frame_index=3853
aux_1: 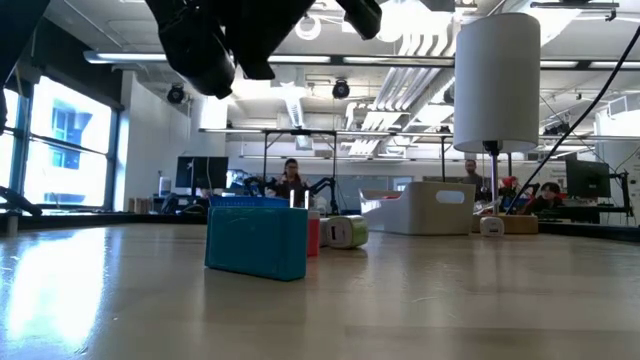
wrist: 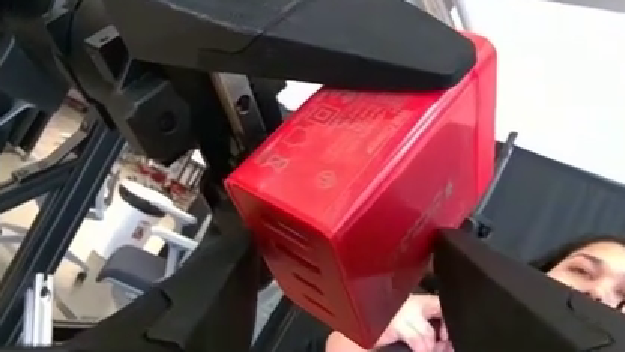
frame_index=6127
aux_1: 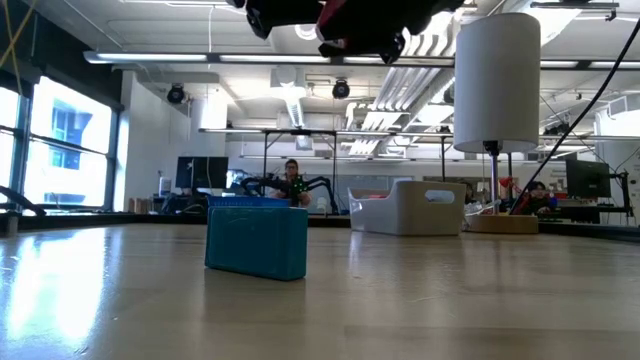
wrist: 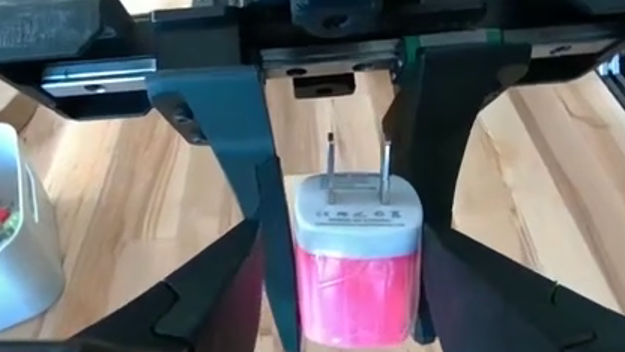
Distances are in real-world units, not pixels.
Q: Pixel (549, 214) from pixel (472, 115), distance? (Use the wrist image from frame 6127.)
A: 29 centimetres
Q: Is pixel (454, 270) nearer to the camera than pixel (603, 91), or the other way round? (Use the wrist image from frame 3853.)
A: pixel (454, 270)
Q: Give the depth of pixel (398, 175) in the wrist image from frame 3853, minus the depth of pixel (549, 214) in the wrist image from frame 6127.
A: -29 centimetres
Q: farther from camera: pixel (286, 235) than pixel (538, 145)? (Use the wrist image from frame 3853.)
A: no
